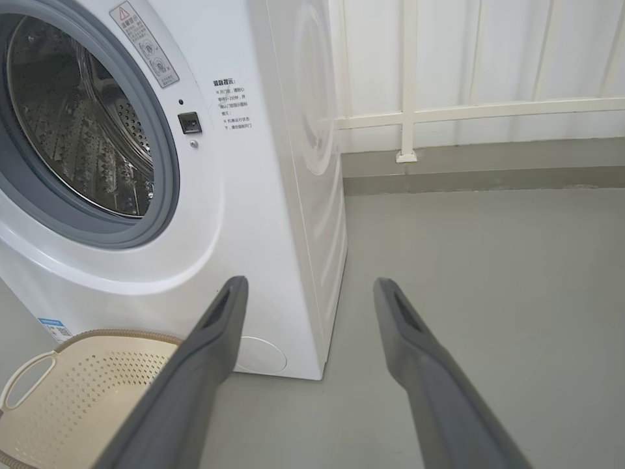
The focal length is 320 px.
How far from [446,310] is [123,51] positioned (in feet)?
2.172

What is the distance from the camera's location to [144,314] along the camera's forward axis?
51.9cm

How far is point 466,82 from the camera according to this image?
3.172 ft

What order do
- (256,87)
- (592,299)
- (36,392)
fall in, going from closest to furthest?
(256,87), (36,392), (592,299)

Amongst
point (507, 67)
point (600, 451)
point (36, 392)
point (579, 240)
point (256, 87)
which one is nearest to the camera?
point (256, 87)

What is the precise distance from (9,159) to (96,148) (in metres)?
0.144

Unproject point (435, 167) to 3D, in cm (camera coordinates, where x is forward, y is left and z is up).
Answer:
(102.9, -39.1, 21.2)

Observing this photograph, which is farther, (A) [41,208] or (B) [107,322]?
(B) [107,322]

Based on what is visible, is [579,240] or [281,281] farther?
[579,240]

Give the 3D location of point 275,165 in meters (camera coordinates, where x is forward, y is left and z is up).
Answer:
(0.326, 0.038, 0.071)

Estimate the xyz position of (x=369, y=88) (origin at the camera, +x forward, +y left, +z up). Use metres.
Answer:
(0.998, -0.179, 0.453)

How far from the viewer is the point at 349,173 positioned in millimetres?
1057

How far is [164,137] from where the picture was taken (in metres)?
0.349

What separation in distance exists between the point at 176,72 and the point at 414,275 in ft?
2.054

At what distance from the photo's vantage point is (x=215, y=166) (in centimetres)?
35.8

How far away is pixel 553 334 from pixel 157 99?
713 millimetres

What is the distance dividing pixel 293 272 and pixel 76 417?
19.69 inches

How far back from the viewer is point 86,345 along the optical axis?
0.548 meters

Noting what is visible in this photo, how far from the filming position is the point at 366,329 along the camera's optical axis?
636 millimetres

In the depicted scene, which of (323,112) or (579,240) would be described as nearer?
(323,112)

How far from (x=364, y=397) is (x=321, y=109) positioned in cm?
46.9

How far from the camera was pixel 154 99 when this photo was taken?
12.94 inches

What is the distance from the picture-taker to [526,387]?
19.75 inches
